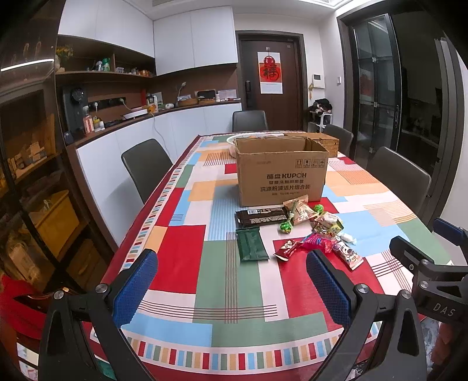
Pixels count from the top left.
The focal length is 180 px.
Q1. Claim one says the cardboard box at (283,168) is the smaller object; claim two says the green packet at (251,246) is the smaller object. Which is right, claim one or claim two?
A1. claim two

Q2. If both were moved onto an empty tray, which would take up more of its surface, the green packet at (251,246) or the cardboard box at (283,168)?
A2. the cardboard box

